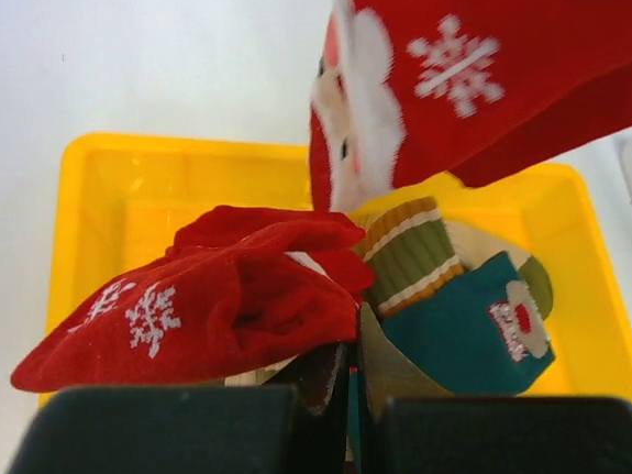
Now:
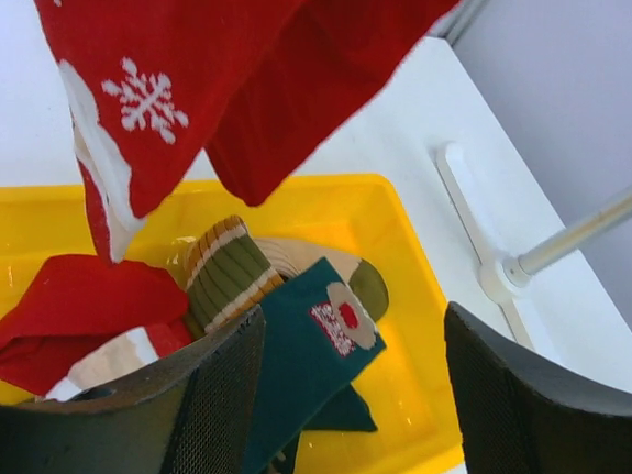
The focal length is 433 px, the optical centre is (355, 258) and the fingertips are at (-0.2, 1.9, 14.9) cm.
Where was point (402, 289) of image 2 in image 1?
[571, 294]
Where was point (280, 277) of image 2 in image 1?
[461, 267]
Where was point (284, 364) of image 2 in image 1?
[457, 360]
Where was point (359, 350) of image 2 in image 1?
[531, 358]
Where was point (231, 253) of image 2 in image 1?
[421, 235]
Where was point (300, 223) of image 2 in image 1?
[470, 207]
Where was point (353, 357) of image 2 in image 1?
[524, 365]
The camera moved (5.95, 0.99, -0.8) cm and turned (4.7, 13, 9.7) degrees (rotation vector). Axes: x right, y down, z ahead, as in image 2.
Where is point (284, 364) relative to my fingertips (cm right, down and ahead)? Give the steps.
In image 1: (457, 360)
Lens distortion: small
Corrected for the turn = (457, 360) rotated by (-4.7, -13, -9.7) degrees = (377, 384)
Disparity in x = 377 - 284 = 93 px
Pixels from centre = 377 - 355 = 22 px
Depth = (focal length * move right - pixels from centre * move ahead) / disparity = (433 * 5.95 - 22 * (-0.8)) / 93 = (2576.35 - (-17.6)) / 93 = 2593.95 / 93 = 27.9 cm
Right of the camera = (x - centre x) * depth / focal length = (284 - 355) * 27.9 / 433 = -4.6 cm
Down from the camera = (y - centre y) * depth / focal length = (364 - 258) * 27.9 / 433 = 6.8 cm
From the fingertips = (right, down, depth) - fingertips = (-4.6, 6.8, 27.9) - (-0.2, 1.9, 14.9) = (-4.4, 4.9, 13.0) cm
Between the fingers? no
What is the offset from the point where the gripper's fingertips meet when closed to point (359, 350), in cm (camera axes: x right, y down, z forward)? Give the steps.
In image 1: (531, 358)
Lens distortion: small
Corrected for the turn = (531, 358) rotated by (-4.7, -13, -9.7) degrees = (443, 366)
Disparity in x = 443 - 359 = 84 px
Pixels from centre = 443 - 355 = 88 px
Depth = (focal length * move right - pixels from centre * move ahead) / disparity = (433 * 5.95 - 88 * (-0.8)) / 84 = (2576.35 - (-70.4)) / 84 = 2646.75 / 84 = 31.5 cm
Right of the camera = (x - centre x) * depth / focal length = (359 - 355) * 31.5 / 433 = 0.3 cm
Down from the camera = (y - centre y) * depth / focal length = (350 - 258) * 31.5 / 433 = 6.7 cm
From the fingertips = (right, down, depth) - fingertips = (0.3, 6.7, 31.5) - (-0.2, 1.9, 14.9) = (0.5, 4.8, 16.6) cm
Between the fingers? no
